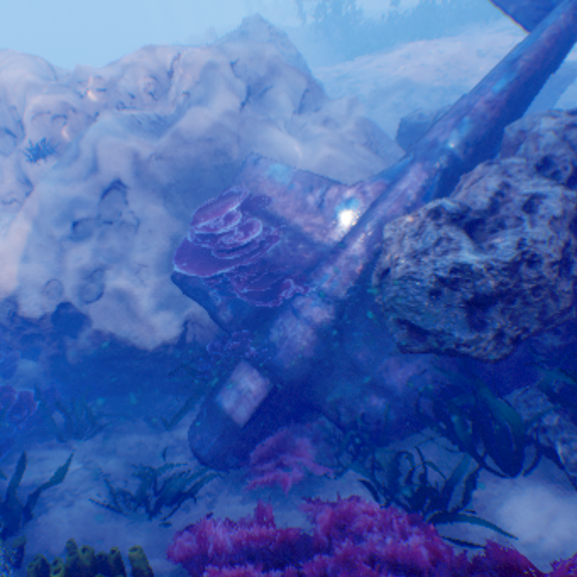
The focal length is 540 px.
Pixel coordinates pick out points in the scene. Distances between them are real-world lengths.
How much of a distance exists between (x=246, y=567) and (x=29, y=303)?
618 cm

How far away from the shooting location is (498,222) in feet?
18.4

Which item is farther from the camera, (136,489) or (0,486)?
(0,486)

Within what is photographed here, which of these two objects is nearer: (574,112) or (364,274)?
(574,112)

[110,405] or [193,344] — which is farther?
[110,405]

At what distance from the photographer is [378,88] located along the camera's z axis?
1734 cm

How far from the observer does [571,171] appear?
19.3 ft

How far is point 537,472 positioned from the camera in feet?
19.8

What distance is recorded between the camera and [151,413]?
31.9 ft

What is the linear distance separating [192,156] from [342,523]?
6693 millimetres

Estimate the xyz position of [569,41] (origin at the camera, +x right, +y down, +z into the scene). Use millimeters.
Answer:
(3946, -3533, 8190)

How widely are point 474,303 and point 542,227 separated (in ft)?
3.01

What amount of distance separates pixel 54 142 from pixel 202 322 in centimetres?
614

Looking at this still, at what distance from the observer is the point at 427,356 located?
7.49 m

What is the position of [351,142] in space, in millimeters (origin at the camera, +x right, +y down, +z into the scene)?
(1110, -2720, 10260)

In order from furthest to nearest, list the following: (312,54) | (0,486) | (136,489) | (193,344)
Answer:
(312,54)
(193,344)
(0,486)
(136,489)

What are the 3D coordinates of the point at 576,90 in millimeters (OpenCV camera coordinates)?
(8153, -5715, 16564)

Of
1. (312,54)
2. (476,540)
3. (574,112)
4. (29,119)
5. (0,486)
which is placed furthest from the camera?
(312,54)

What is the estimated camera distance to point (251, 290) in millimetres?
8002

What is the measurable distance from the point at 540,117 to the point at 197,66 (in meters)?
6.24

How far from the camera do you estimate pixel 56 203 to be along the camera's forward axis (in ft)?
30.8

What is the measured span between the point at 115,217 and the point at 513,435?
280 inches

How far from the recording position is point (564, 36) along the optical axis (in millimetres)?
7978
